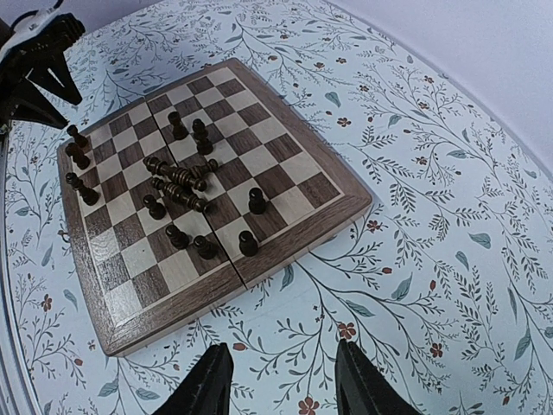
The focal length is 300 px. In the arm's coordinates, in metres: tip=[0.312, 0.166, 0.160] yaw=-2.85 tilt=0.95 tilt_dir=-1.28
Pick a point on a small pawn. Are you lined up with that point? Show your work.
Small pawn: pixel (156, 209)
Going straight down, the gripper lands at: (282, 356)
Offset right in the picture ≈ -0.113 m
Offset up in the picture ≈ 0.123 m
Picture right, in the arm's axes = (cos(yaw), sin(yaw)) = (cos(-2.85), sin(-2.85)) = (-0.958, -0.287)
Picture up, in the arm's axes = (-sin(yaw), cos(yaw)) = (0.287, -0.958)
Move = offset right × picture right + offset up × picture up = -0.113 × (-0.958, -0.287) + 0.123 × (0.287, -0.958) = (0.144, -0.085) m
Goal = tip + move = (0.312, 0.166) + (0.144, -0.085) = (0.456, 0.081) m
Distance to move = √(0.144² + (-0.085)²) = 0.167 m
Lined up (within 0.02 m)? 0.167 ≥ 0.02, so no
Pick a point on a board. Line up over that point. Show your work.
Board: pixel (144, 287)
Going straight down, the gripper lands at: (282, 356)
Offset right in the picture ≈ -0.119 m
Offset up in the picture ≈ 0.052 m
Picture right, in the arm's axes = (cos(yaw), sin(yaw)) = (cos(-2.85), sin(-2.85)) = (-0.958, -0.287)
Picture up, in the arm's axes = (-sin(yaw), cos(yaw)) = (0.287, -0.958)
Move = offset right × picture right + offset up × picture up = -0.119 × (-0.958, -0.287) + 0.052 × (0.287, -0.958) = (0.129, -0.016) m
Goal = tip + move = (0.312, 0.166) + (0.129, -0.016) = (0.441, 0.150) m
Distance to move = √(0.129² + (-0.016)²) = 0.130 m
Lined up before moving (within 0.02 m)? 0.130 ≥ 0.02, so no
